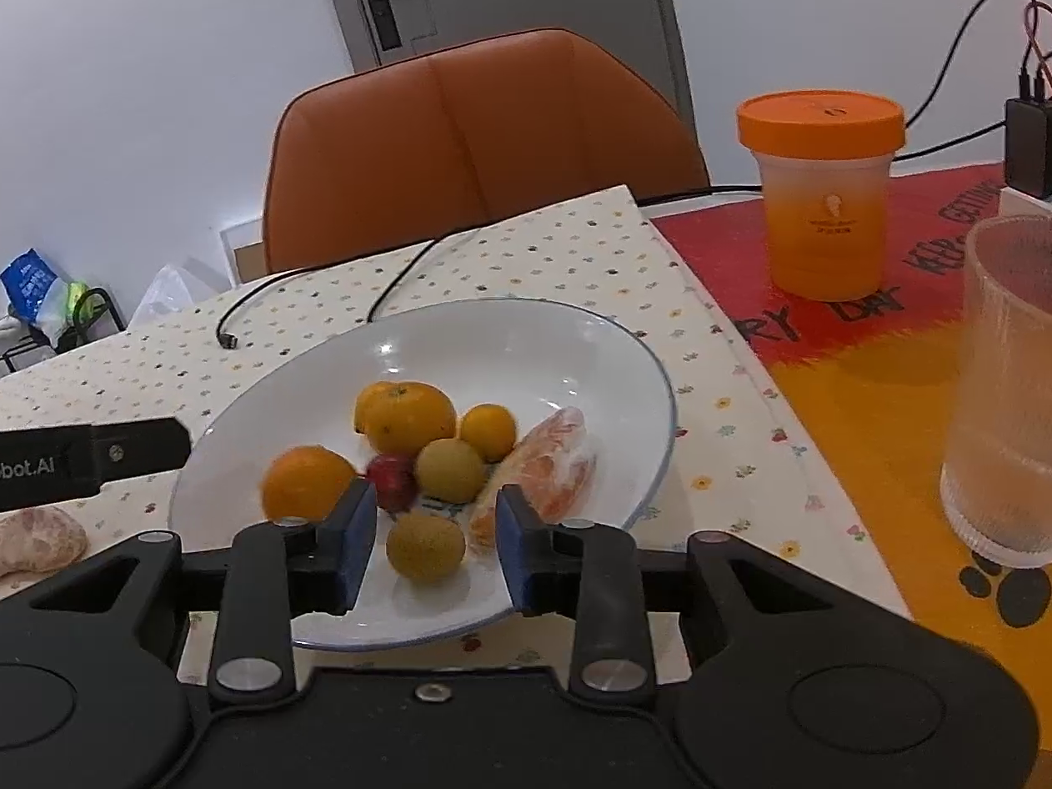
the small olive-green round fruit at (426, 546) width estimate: 3 centimeters
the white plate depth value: 29 centimeters
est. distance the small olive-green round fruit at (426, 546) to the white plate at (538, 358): 12 centimeters
